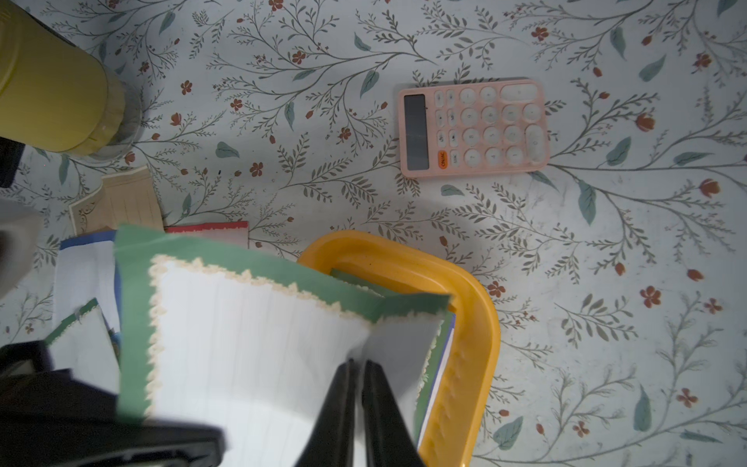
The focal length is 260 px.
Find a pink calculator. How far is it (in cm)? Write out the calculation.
Position in the image: (470, 129)
Edge pixels: (399, 135), (546, 123)
Apparent size = √((546 − 399)² + (135 − 123)²) = 147 px
Actual size ≈ 14.2 cm
Depth = focal length × actual size / apparent size = 260 × 14.2 / 147 = 25.1 cm
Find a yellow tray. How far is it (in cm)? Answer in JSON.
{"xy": [457, 425], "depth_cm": 19.8}
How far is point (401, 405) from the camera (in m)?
0.09
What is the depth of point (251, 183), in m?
0.30
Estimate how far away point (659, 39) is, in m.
0.26
